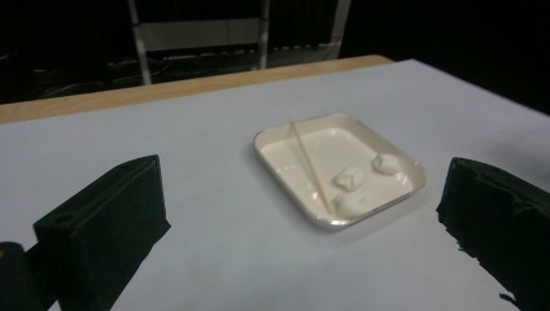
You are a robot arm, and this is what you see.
Along the camera's depth axis, how much farther is point (x=68, y=71) than point (x=214, y=80) (centimeters)?
About 107.3 centimetres further away.
What distance is point (x=288, y=86) from the camera at (centimeters)?
It's roughly 47.8 centimetres from the lens.
i need the depth for point (x=251, y=118)
In centimeters, please.
38.5 centimetres, roughly.
Along the viewing direction, how far away is point (x=31, y=77) (centimeters)?
Depth: 154.3 centimetres.
Is point (x=336, y=153) nearer than 43 centimetres to the camera or not? True or false?
true
Depth of point (x=183, y=209) from the viewer (centimeters)?
Point (x=183, y=209) sits about 25.4 centimetres away.
